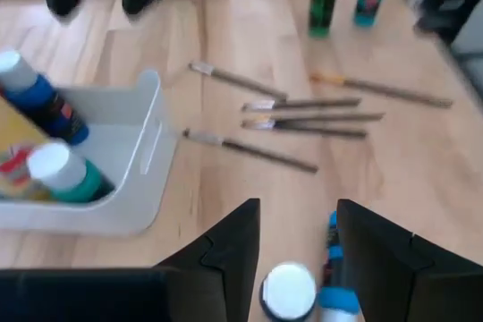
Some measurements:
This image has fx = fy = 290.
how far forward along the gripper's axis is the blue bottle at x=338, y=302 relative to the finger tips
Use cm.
6 cm more.
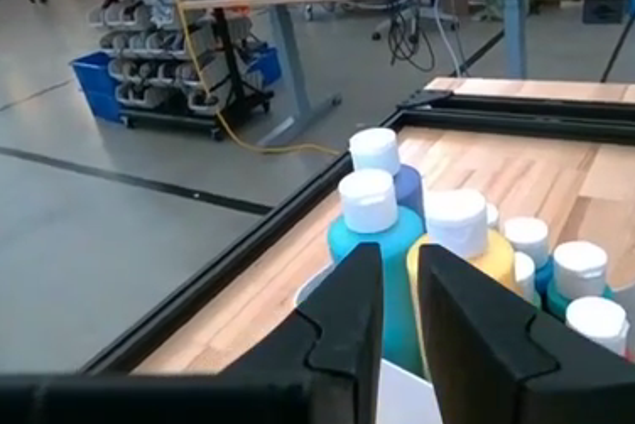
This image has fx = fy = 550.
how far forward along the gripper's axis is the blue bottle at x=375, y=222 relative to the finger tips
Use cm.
15 cm more.
